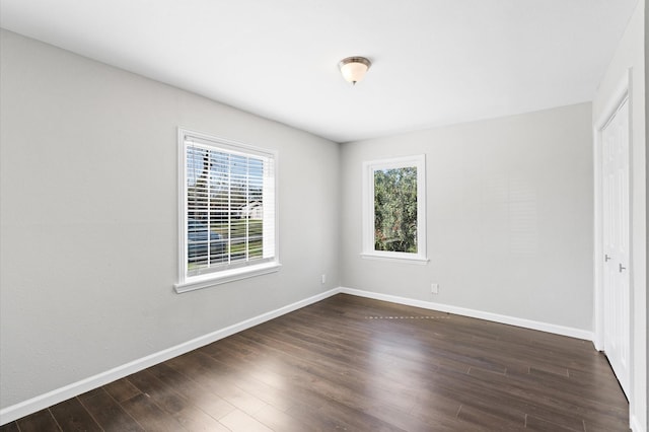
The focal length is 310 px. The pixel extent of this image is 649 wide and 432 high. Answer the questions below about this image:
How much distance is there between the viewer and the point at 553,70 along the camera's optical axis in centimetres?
260

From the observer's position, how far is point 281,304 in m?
4.11

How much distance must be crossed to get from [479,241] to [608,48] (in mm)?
2301

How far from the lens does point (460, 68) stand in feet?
8.40

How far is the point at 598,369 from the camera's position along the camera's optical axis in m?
2.63

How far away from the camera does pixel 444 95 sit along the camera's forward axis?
3141 millimetres

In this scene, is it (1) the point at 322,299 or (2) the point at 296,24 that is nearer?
(2) the point at 296,24

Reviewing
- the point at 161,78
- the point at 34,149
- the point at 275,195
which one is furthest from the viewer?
the point at 275,195

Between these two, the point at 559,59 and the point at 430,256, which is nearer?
the point at 559,59

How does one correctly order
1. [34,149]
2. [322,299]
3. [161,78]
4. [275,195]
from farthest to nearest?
[322,299], [275,195], [161,78], [34,149]

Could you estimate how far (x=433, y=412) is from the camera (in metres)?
2.08

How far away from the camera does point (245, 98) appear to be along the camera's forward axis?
127 inches

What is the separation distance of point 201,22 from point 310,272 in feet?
11.2

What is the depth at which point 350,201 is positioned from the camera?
16.8 ft

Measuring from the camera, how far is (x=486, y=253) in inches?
153

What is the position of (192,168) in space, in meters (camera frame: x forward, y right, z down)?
(3.11, -1.33, -0.47)

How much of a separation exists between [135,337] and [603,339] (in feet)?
14.0

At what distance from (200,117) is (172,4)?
4.67 ft

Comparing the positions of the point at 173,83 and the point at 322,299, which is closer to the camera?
the point at 173,83

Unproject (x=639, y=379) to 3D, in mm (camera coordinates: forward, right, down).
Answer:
(1696, 1722, 896)

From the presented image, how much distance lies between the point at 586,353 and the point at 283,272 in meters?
3.31

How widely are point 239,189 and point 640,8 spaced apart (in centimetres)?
341

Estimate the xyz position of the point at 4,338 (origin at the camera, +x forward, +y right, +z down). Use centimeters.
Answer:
(199, -205, 78)
